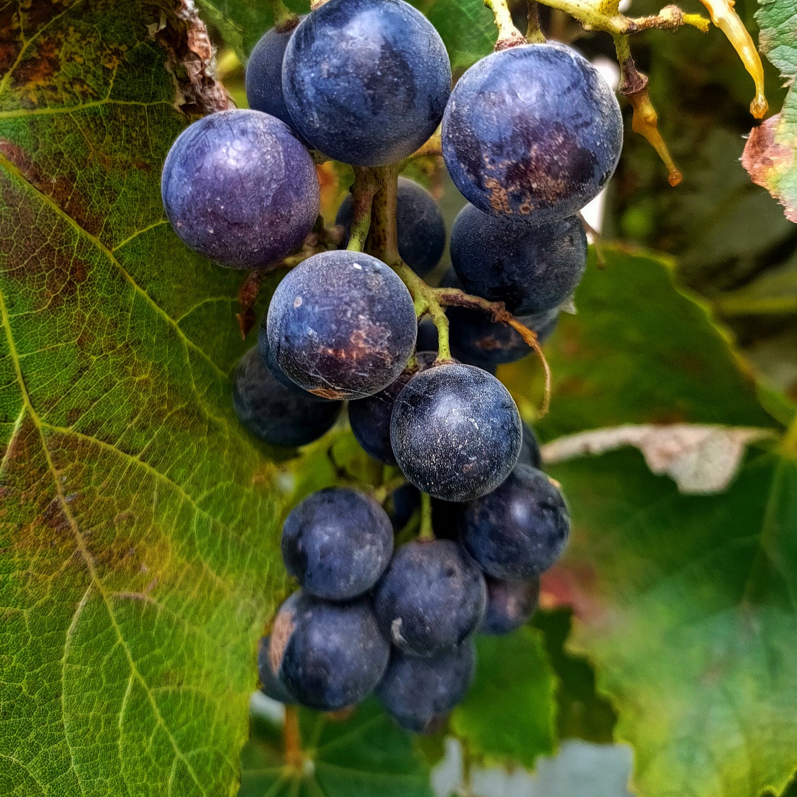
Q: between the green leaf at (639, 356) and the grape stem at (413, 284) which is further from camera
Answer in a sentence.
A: Of the green leaf at (639, 356) and the grape stem at (413, 284), the more remote from the camera is the green leaf.
